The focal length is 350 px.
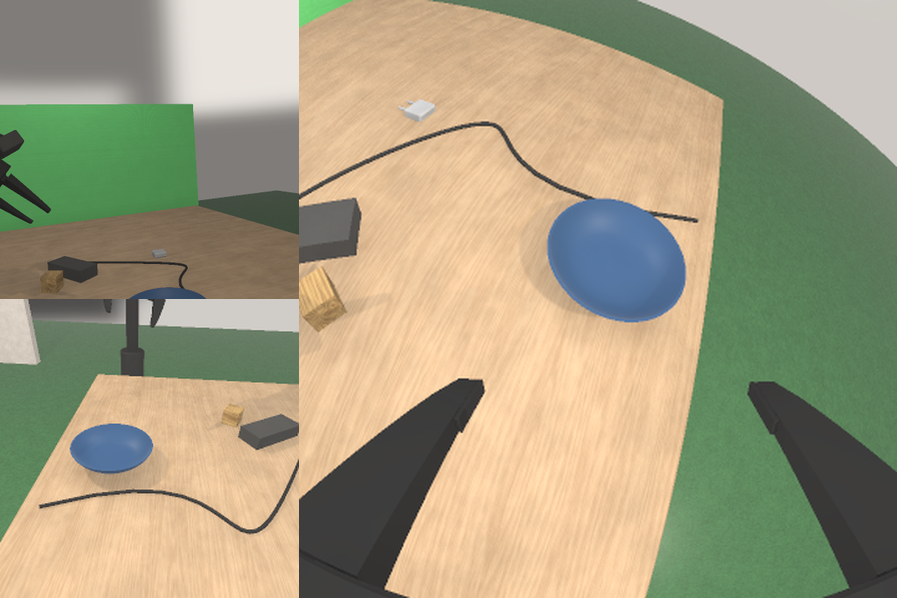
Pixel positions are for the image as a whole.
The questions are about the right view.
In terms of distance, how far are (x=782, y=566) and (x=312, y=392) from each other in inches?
56.10

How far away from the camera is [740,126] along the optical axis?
84.47 inches

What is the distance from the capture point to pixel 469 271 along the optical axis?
0.34m

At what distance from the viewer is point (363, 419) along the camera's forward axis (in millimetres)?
248

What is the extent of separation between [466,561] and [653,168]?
0.53 meters

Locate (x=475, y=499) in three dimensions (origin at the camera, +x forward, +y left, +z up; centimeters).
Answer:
(24.9, 10.3, -16.5)

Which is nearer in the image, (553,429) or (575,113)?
(553,429)

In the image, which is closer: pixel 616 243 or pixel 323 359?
pixel 323 359

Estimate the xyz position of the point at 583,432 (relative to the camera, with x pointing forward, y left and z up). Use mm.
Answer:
(302, 14, -119)

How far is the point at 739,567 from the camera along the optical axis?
0.87 meters

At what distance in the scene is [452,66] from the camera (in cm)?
49.6

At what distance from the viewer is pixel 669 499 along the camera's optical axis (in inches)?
11.48

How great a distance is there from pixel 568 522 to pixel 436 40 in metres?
0.82

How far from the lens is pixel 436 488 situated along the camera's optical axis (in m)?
0.24

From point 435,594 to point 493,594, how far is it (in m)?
0.05

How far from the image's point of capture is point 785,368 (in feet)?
4.23
